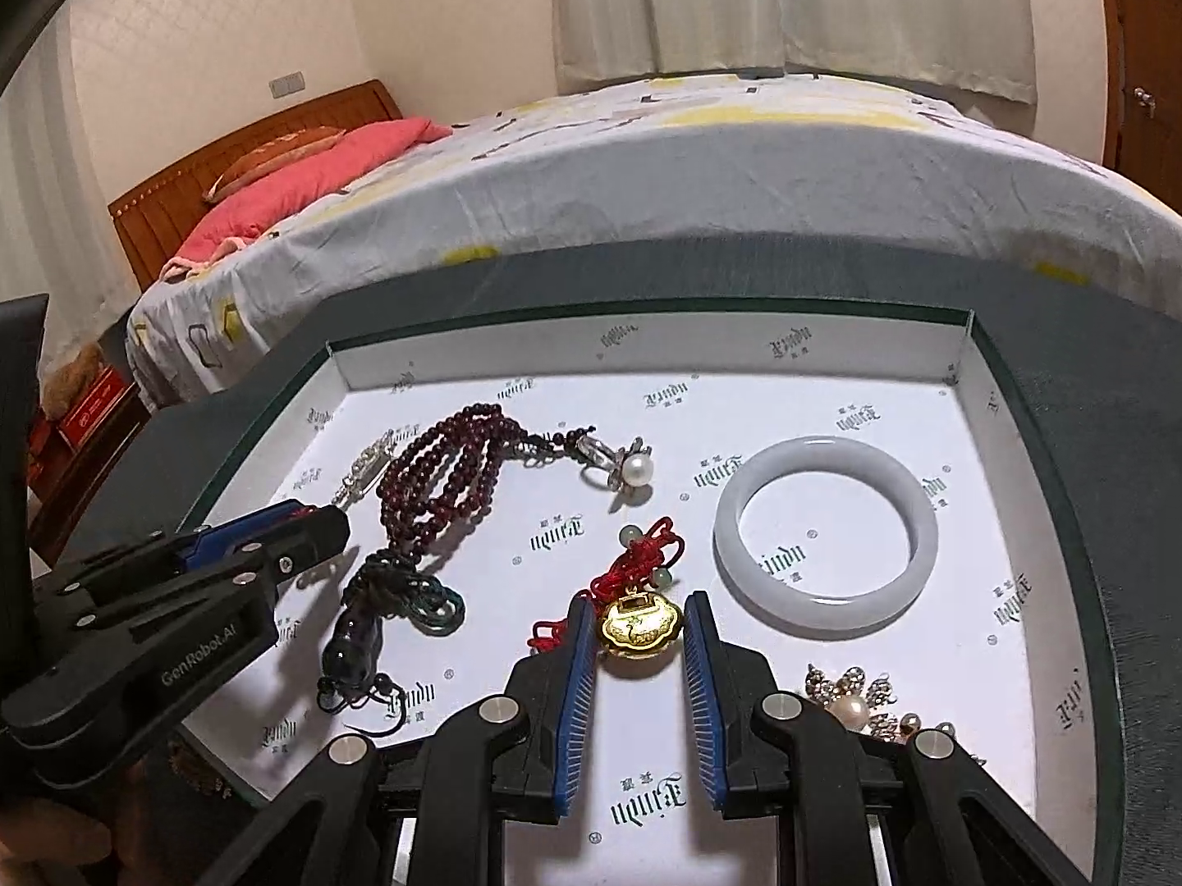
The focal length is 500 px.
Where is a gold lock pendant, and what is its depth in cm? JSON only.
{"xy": [638, 623], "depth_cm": 12.6}
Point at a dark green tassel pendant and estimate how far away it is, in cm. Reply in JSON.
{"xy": [362, 637], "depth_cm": 13.6}
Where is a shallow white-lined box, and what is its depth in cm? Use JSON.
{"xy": [1044, 513], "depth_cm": 10.9}
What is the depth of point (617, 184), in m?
0.384
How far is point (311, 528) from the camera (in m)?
0.139
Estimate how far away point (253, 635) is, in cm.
9.1
